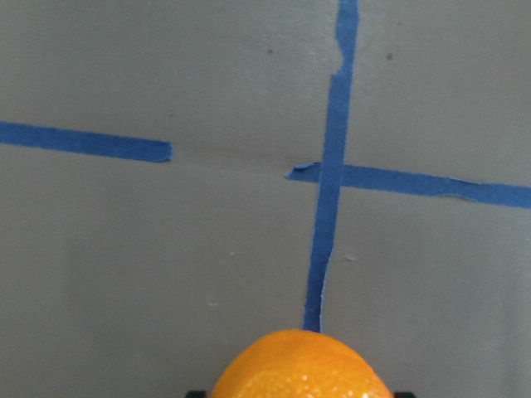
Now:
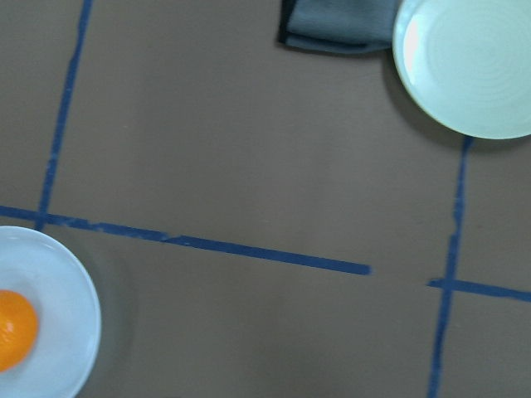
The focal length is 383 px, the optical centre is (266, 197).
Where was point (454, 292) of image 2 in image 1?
[344, 189]
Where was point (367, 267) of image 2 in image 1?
[165, 146]
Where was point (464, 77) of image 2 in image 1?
out of view
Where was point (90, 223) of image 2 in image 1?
out of view
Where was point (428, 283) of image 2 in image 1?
[292, 174]
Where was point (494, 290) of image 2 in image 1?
[424, 181]
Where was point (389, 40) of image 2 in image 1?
out of view
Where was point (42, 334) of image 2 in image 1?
out of view
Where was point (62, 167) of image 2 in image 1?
out of view
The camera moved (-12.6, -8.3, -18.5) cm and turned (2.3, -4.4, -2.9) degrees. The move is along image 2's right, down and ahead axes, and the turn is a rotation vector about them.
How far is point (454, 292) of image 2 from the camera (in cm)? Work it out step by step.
Same point in image 1: (344, 189)
Lens distortion: small
With the camera's turn undone = (344, 189) rotated by (-2.3, 4.4, 2.9) degrees = (375, 209)
Parallax in y = 209 − 292 = -83 px
Pixels from centre = 209 − 197 = 12 px
Depth = (focal length × move down − pixels from centre × move ahead) ÷ parallax = (383 × (-8.3) − 12 × (-18.5)) ÷ (-83) = (-3178.9 − (-222)) ÷ (-83) = -2956.9 ÷ (-83) = 35.6 cm
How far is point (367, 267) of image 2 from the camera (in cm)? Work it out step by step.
Same point in image 1: (165, 146)
Lens distortion: small
With the camera's turn undone = (165, 146) rotated by (-2.3, 4.4, 2.9) degrees = (199, 158)
Parallax in x = 199 − 367 = -168 px
Pixels from centre = 199 − 266 = -67 px
Depth = (focal length × move right − pixels from centre × move ahead) ÷ parallax = (383 × (-12.6) − (-67) × (-18.5)) ÷ (-168) = (-4825.8 − 1239.5) ÷ (-168) = -6065.3 ÷ (-168) = 36.1 cm
